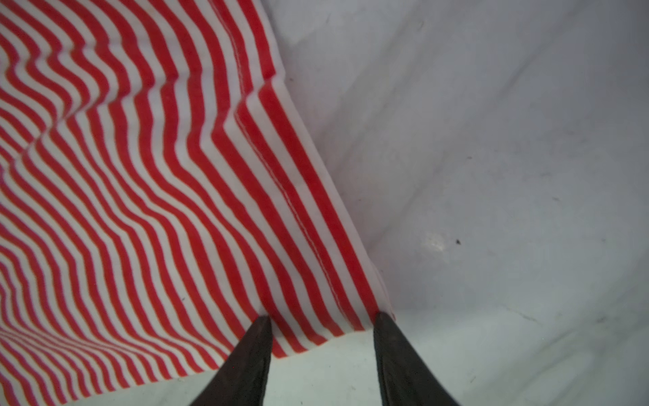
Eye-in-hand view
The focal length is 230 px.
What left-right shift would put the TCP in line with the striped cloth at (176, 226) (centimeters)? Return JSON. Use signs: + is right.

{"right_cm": -6.2}

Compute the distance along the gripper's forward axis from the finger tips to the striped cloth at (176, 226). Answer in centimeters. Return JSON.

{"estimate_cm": 2.3}

